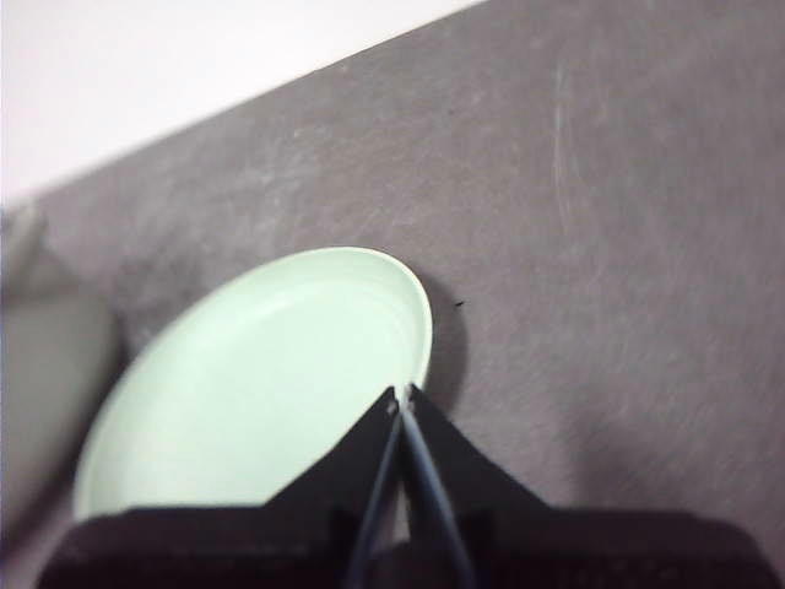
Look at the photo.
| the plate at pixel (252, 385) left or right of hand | Left |
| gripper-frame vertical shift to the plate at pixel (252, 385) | Down: 8.9 centimetres |
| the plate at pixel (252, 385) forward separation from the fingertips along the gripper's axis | 15.7 centimetres |
